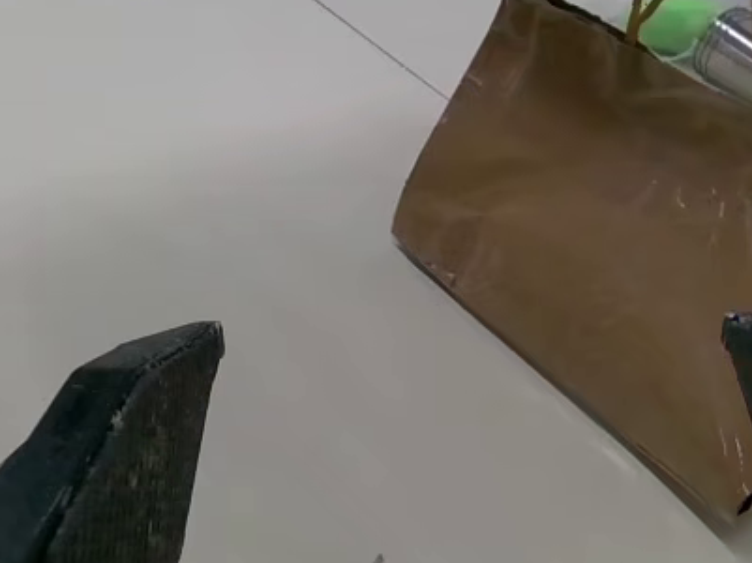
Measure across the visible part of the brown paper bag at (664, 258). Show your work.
Physical size ≈ 12.6 cm
Edges: (585, 407), (747, 105)
Apparent size = √((747 - 585)² + (407 - 105)²) = 343 px
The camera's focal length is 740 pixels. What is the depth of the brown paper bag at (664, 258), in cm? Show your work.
Depth = focal length · physical size / apparent size = 740 · 12.6 / 343 = 27.2 cm
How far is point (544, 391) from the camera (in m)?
0.300
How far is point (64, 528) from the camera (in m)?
0.060
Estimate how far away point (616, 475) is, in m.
0.270
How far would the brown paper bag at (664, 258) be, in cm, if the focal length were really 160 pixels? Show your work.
Depth = focal length · physical size / apparent size = 160 · 12.6 / 343 = 5.9 cm
